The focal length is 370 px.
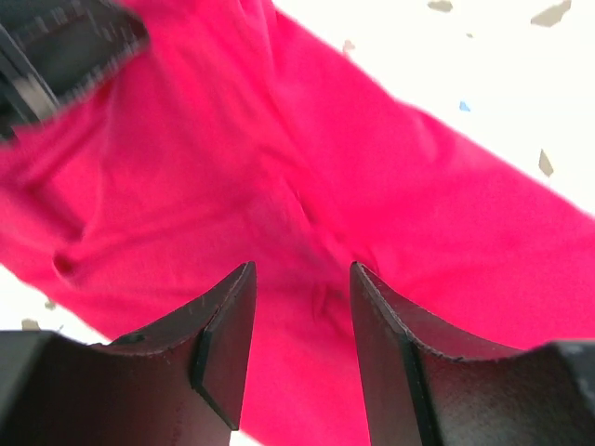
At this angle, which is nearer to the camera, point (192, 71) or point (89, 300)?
point (192, 71)

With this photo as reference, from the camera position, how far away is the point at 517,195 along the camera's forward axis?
0.190 metres

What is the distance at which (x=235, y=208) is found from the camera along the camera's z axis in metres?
0.209

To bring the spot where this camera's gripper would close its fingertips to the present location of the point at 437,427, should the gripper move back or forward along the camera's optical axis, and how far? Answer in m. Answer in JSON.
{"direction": "back", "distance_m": 0.089}

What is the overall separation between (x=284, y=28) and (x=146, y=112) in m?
0.091

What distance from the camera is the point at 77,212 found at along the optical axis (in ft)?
0.745

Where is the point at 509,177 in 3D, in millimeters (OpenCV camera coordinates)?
(108, -27, 191)

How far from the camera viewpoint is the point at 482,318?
19.9 centimetres

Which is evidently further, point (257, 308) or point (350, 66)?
point (257, 308)

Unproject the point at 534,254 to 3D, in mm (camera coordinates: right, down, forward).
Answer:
(119, 13, 188)

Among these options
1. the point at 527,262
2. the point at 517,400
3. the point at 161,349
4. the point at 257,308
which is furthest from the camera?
the point at 257,308

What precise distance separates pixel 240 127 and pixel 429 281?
13.1cm

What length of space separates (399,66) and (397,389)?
0.599 feet

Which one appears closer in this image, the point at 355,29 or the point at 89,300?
the point at 355,29

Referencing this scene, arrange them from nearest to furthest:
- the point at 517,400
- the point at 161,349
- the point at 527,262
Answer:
the point at 517,400 → the point at 161,349 → the point at 527,262

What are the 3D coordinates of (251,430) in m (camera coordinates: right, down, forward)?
(-0.034, 0.128, 0.230)

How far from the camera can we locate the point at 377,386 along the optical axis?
0.311 feet

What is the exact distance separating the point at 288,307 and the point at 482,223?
0.116 meters

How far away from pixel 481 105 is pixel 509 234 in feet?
0.239

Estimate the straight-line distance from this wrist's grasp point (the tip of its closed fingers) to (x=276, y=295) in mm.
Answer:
70

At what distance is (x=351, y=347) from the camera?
0.709 ft

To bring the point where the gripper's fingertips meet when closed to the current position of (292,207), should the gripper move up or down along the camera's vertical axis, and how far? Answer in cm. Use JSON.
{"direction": "up", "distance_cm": 2.9}

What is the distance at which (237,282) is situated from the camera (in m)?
0.119

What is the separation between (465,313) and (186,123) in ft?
0.615

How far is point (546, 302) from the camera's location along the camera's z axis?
0.194m

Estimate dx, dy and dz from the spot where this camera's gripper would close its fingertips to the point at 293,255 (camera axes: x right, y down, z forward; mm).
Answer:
(-5, -2, 60)

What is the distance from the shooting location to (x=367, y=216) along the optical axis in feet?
0.649
